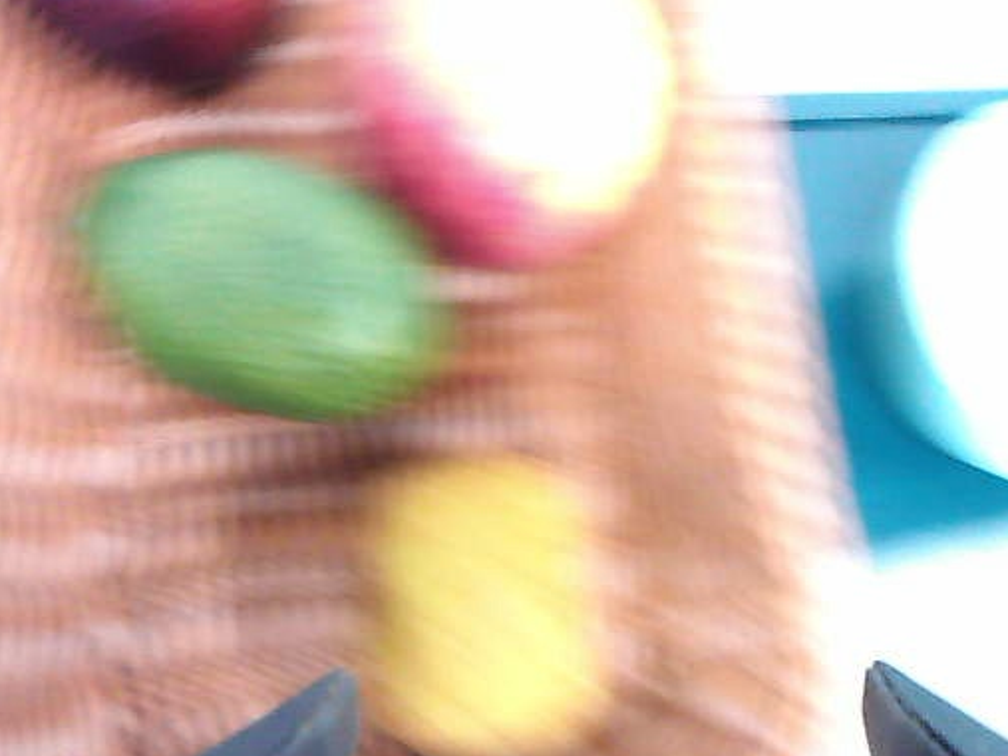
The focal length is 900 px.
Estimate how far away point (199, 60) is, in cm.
22.5
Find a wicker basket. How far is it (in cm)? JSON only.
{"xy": [164, 581], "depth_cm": 22.7}
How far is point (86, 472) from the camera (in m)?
0.224
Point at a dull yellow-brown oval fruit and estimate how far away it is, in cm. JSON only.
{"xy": [486, 663], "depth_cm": 19.9}
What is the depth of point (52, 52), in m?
0.226
